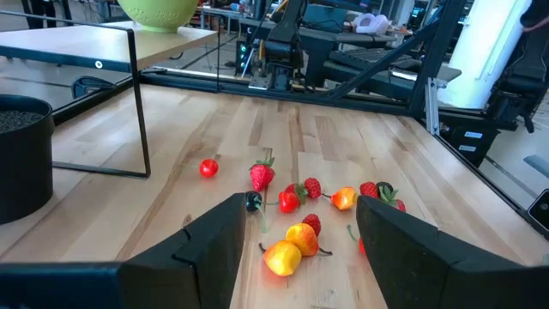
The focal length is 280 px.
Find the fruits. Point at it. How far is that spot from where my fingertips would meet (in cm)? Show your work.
Where the fingertips would meet: at (302, 205), depth ≈ 11.0 cm
Fruits: at (292, 245), depth ≈ 27.0 cm
Ahead = object depth - fingertip depth = 27.0 - 11.0 = 16.0 cm
Right of the fingertips ≈ 0.5 cm
Down from the fingertips ≈ 6.6 cm
Distance = sqrt(ahead^2 + right^2 + down^2) = sqrt(16.0^2 + 0.5^2 + 6.6^2) = 17.3 cm
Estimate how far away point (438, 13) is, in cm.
63.1
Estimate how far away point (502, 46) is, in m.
0.86
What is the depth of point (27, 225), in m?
0.28
